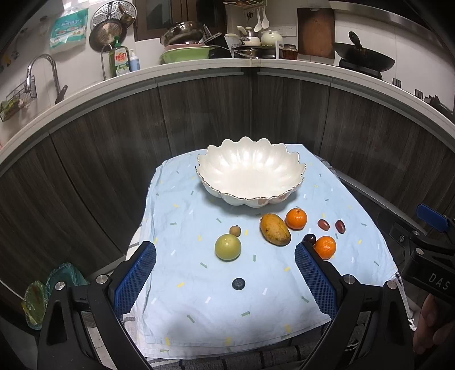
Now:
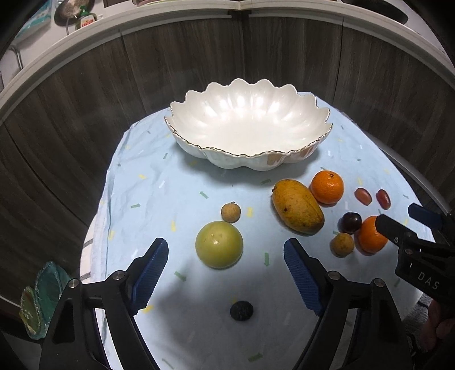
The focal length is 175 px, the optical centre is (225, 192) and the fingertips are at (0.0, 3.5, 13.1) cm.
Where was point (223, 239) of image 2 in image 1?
[231, 242]
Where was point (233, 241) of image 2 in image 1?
[236, 244]
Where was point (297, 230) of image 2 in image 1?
[273, 243]
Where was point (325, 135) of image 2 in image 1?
[298, 186]
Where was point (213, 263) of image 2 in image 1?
[224, 257]
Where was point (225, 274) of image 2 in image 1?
[230, 264]
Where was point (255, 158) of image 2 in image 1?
[250, 201]
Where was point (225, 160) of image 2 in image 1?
[234, 200]
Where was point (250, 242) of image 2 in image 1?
[245, 248]
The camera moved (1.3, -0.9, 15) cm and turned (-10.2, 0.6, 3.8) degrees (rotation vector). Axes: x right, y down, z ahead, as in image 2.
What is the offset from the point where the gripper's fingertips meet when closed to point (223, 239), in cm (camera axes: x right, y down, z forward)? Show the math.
Same point in image 1: (231, 242)
Lens distortion: too large to triangulate
Depth ≈ 15.2 cm
Right of the camera = (x − centre x) × depth / focal length = (223 − 225) × 15.2 / 175 = -0.2 cm
Down from the camera = (y − centre y) × depth / focal length = (239 − 192) × 15.2 / 175 = 4.1 cm
From the fingertips = (right, down, depth) − fingertips = (-0.2, 4.1, 15.2) − (0.0, 3.5, 13.1) = (-0.2, 0.6, 2.1) cm
If I closed now, would that point be between the fingertips? no
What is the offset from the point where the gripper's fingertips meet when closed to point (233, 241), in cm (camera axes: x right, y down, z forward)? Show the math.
Same point in image 1: (236, 244)
Lens distortion: small
With the camera's turn undone = (236, 244) rotated by (10.2, -0.6, -3.8) degrees = (236, 211)
Shift in y = 211 − 241 = -30 px
Pixels from centre = 211 − 192 = 19 px
Depth = (focal length × move down − pixels from centre × move ahead) / shift = (175 × (-0.9) − 19 × 15) / (-30) = (-157.5 − 285) / (-30) = -442.5 / (-30) = 14.8 cm
Right of the camera = (x − centre x) × depth / focal length = (233 − 225) × 14.8 / 175 = 0.7 cm
Down from the camera = (y − centre y) × depth / focal length = (241 − 192) × 14.8 / 175 = 4.1 cm
From the fingertips = (right, down, depth) − fingertips = (0.7, 4.1, 14.8) − (0.0, 3.5, 13.1) = (0.7, 0.6, 1.7) cm
If I closed now, would that point be between the fingertips? maybe
